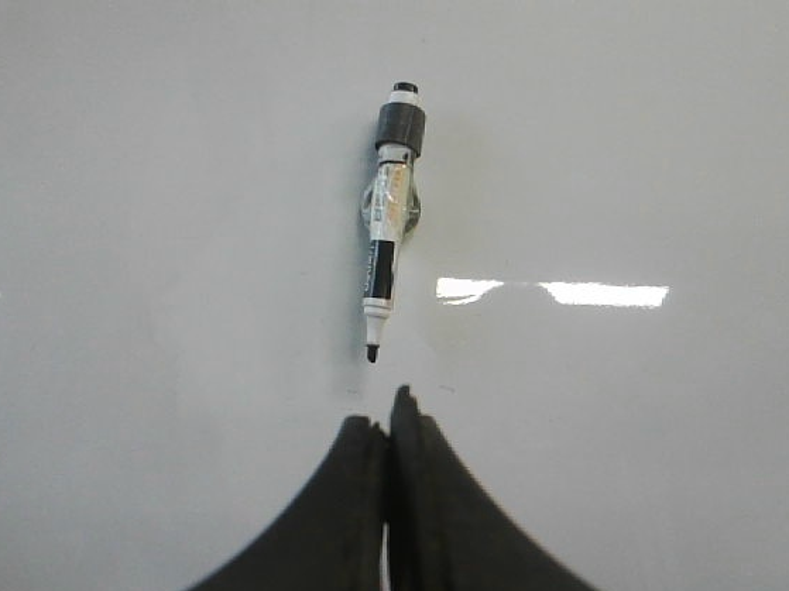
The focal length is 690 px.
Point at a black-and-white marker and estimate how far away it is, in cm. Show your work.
Location: (388, 198)
Edges: (383, 328), (398, 83)
Apparent size = √((398 - 383)² + (328 - 83)²) = 245 px
True size ≈ 12.1 cm
Distance from the camera = focal length × true size / apparent size = 690 × 12.1 / 245 = 34.1 cm
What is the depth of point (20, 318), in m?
0.35
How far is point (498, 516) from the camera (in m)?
0.09
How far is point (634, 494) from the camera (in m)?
0.35
